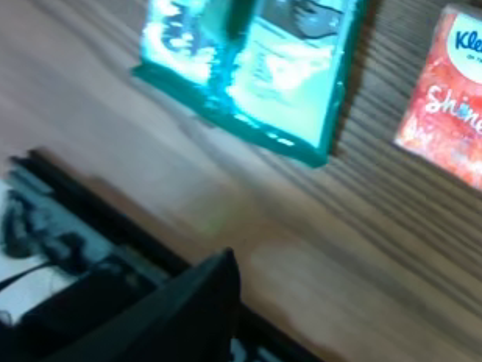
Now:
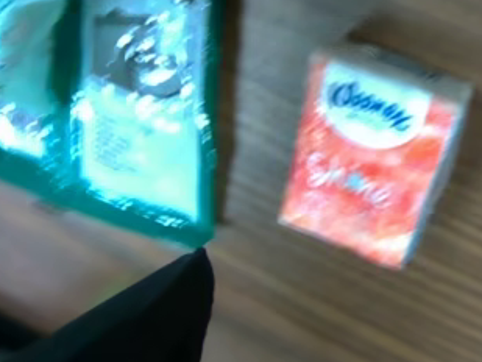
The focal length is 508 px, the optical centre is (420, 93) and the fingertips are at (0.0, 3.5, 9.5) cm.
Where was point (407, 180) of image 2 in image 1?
out of view
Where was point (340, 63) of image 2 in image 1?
[466, 16]
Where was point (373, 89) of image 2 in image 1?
out of view
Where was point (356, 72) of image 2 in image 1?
[478, 24]
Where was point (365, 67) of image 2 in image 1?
out of view
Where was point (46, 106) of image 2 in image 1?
[220, 38]
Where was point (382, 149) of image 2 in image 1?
out of view
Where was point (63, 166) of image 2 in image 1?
[217, 90]
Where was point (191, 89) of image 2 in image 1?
[336, 34]
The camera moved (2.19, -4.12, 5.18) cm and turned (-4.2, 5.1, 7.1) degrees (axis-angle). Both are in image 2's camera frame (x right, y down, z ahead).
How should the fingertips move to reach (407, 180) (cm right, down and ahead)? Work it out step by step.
In image 1: out of view, so can't triangulate
Depth ~ 17.5 cm
Right of the camera = (x - centre x) * depth / focal length = (407 - 420) * 17.5 / 508 = -0.4 cm
Down from the camera = (y - centre y) * depth / focal length = (180 - 93) * 17.5 / 508 = 3.0 cm
From the fingertips = (right, down, depth) - fingertips = (-0.4, 3.0, 17.5) - (0.0, 3.5, 9.5) = (-0.4, -0.5, 8.0) cm
Is that point where the fingertips would close? no
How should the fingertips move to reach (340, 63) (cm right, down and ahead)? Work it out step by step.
In image 1: (466, 16)
Lens distortion: small
Corrected for the turn = (466, 16) rotated by (4.2, -5.1, -7.1) degrees = (409, -25)
Shift in y = -25 - 63 = -88 px
Pixels from centre = -25 - 93 = -118 px
Depth = (focal length * move down - pixels from centre * move ahead) / shift = (508 * (-4.12) - (-118) * 5.18) / (-88) = (-2092.96 - (-611.24)) / (-88) = -1481.72 / (-88) = 16.8 cm
Right of the camera = (x - centre x) * depth / focal length = (340 - 420) * 16.8 / 508 = -2.6 cm
Down from the camera = (y - centre y) * depth / focal length = (63 - 93) * 16.8 / 508 = -1.0 cm
From the fingertips = (right, down, depth) - fingertips = (-2.6, -1.0, 16.8) - (0.0, 3.5, 9.5) = (-2.6, -4.5, 7.3) cm
Is that point where the fingertips would close? no
